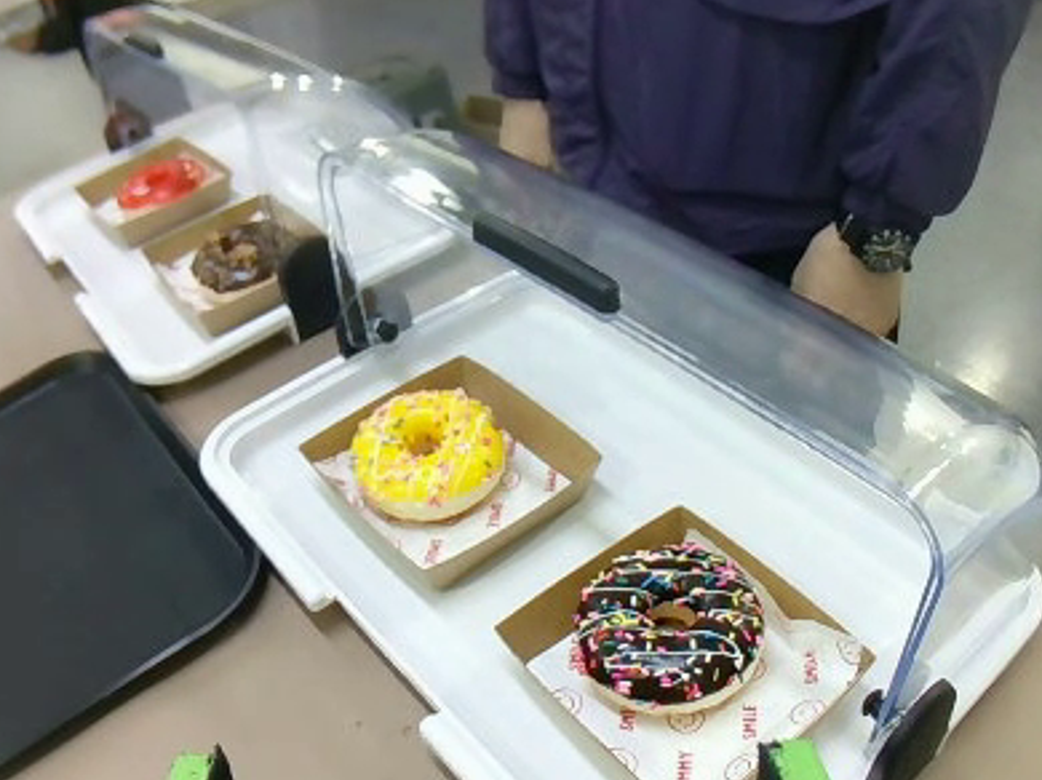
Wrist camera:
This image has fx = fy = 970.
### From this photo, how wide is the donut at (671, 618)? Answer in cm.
9.1

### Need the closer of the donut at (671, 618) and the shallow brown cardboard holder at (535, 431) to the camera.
donut

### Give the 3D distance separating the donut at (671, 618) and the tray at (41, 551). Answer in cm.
41.4

